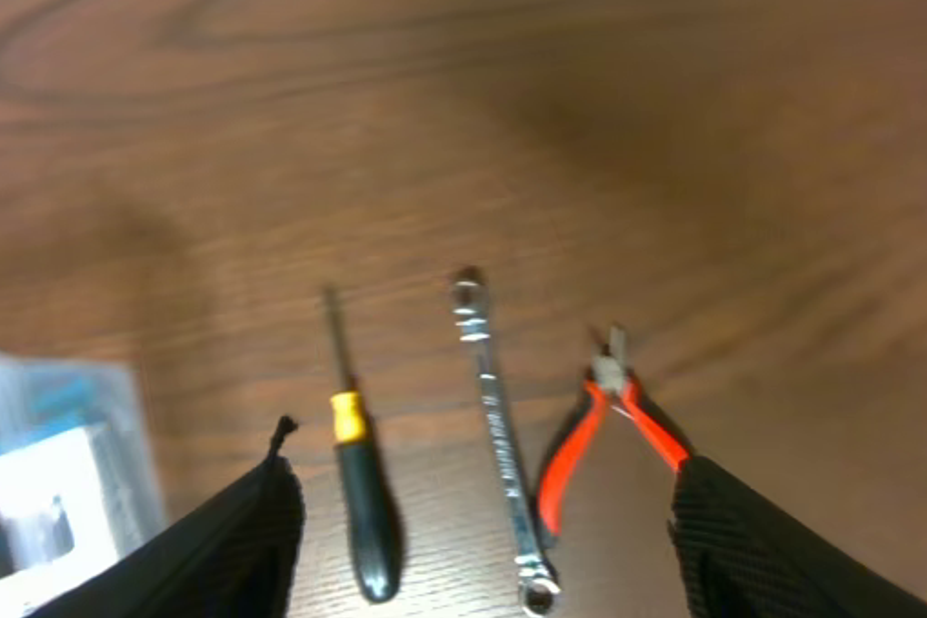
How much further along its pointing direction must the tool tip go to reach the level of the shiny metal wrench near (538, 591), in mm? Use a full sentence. The shiny metal wrench near (538, 591) lies ahead of the gripper tips, along the gripper axis, by 130 mm.
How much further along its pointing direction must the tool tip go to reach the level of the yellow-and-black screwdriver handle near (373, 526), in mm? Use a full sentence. The yellow-and-black screwdriver handle near (373, 526) lies ahead of the gripper tips, along the gripper axis, by 135 mm.
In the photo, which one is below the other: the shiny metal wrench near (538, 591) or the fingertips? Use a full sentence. The shiny metal wrench near (538, 591) appears below the fingertips in the photo.
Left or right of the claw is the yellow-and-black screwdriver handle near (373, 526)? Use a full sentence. For alignment with the yellow-and-black screwdriver handle near (373, 526), the direction of travel is left.
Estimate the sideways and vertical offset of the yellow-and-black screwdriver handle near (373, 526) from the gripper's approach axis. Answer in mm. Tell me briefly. Go 53 mm to the left and 146 mm down.
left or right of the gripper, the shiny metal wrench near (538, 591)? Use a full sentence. The shiny metal wrench near (538, 591) lies to the gripper's right.
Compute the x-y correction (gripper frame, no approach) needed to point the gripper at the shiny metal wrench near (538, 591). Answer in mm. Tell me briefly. Go 26 mm to the right and 184 mm down.
